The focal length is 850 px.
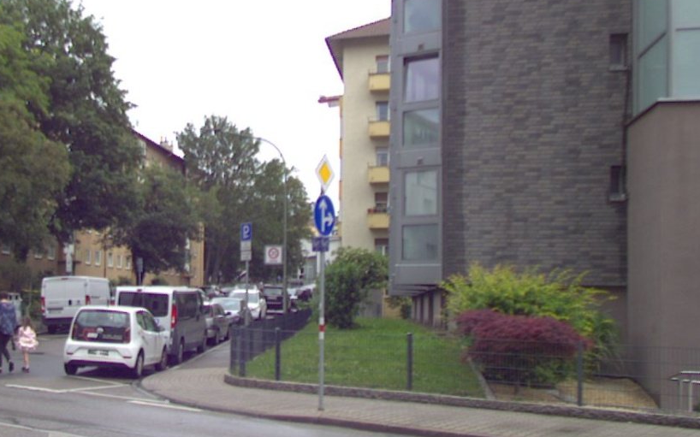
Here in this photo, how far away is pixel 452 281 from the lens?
1839 cm

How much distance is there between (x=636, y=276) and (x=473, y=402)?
624 centimetres

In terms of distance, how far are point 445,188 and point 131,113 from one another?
134 feet

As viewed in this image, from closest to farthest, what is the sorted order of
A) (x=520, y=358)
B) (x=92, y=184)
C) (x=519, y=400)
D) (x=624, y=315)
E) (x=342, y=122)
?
1. (x=519, y=400)
2. (x=520, y=358)
3. (x=624, y=315)
4. (x=92, y=184)
5. (x=342, y=122)

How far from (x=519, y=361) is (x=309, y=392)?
3.44 meters

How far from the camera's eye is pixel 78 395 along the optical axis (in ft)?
46.5

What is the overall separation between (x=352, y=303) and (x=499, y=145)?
7.36m

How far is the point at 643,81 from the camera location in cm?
1860

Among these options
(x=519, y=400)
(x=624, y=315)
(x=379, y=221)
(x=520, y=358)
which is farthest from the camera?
(x=379, y=221)

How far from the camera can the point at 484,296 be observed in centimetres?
1507

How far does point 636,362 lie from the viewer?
17880 millimetres

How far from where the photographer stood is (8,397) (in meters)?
13.1

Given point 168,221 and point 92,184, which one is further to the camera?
point 168,221

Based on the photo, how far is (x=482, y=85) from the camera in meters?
18.7

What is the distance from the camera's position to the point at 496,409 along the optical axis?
42.6 feet

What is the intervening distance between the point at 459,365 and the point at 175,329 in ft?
27.4

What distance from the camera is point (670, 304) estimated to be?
16.3 m

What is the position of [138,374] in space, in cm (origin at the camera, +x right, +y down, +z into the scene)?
(-431, 312, 1691)

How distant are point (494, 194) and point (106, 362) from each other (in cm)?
860

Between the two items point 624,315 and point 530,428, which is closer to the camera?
point 530,428

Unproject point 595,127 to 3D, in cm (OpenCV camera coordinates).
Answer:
(473, -172, 1863)

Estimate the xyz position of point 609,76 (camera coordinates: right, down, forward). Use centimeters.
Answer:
(501, -271, 1873)
